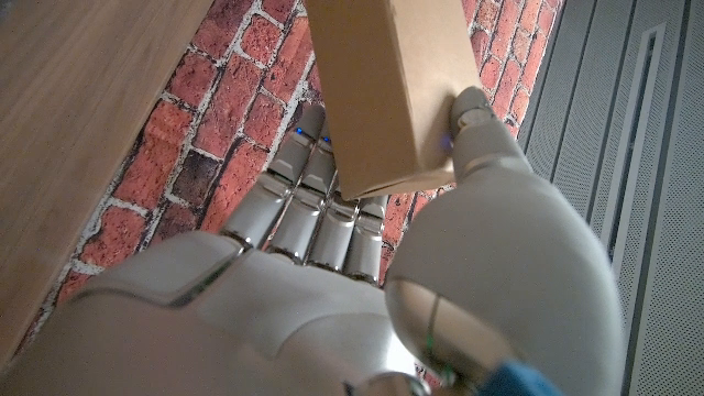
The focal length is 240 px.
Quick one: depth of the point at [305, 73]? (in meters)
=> Depth: 0.522 m.
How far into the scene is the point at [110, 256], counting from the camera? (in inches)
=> Somewhere near 15.7 in.
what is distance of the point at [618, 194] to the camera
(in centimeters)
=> Approximately 112.2 cm.
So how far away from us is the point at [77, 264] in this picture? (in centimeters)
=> It's about 38.1 cm away.
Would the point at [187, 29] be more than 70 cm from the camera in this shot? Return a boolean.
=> False
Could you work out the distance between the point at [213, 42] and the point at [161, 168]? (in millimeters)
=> About 233 mm.
